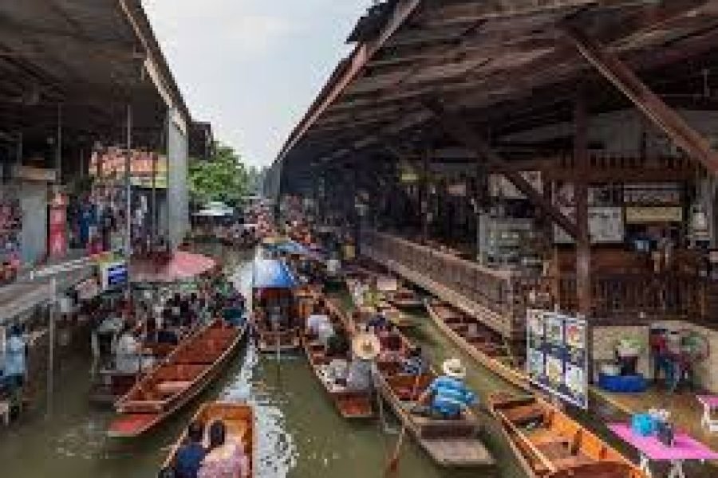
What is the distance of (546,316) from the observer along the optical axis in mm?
13750

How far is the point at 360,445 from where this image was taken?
13461 mm

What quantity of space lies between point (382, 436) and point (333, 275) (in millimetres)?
18006

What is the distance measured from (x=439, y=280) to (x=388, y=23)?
14646 mm

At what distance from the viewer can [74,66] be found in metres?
12.6

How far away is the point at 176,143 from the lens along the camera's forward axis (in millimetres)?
26078

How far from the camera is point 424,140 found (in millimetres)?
24750

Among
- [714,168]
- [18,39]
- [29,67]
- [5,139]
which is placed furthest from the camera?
[5,139]

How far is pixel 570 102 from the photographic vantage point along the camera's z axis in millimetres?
16484

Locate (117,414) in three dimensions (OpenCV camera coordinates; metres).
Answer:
(-4.31, 3.14, 14.32)

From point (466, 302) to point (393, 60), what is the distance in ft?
34.4

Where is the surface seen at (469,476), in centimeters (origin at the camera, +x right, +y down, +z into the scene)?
(160, 343, 1159)

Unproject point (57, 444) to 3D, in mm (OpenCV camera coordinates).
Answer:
(-5043, 3453, 13422)

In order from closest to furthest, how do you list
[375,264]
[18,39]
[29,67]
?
[18,39], [29,67], [375,264]

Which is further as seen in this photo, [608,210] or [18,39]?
[608,210]

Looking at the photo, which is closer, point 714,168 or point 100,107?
point 714,168

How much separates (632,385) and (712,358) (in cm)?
142

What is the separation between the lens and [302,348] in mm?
20000

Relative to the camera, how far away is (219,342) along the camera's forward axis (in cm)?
1944

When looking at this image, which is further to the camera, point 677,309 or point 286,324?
point 286,324

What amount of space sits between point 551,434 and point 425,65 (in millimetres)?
5829

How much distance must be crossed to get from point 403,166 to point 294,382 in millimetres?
10750

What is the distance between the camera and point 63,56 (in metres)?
11.7
